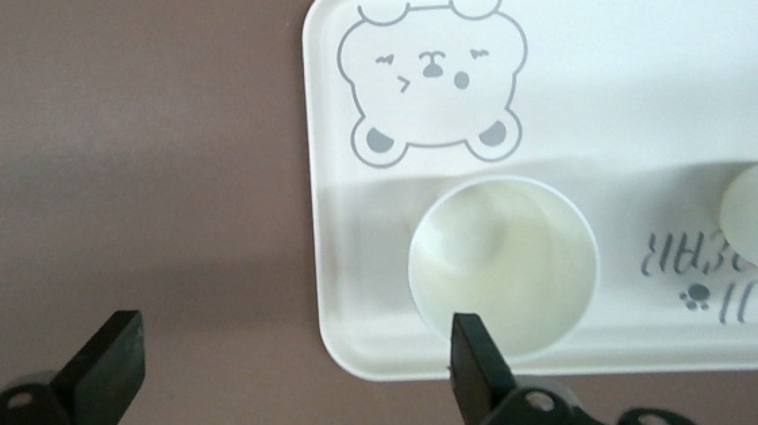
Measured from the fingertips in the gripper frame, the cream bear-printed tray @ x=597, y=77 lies 0.157 metres to the right, 0.087 metres up and 0.129 metres forward.
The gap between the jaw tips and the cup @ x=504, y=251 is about 0.167 metres.
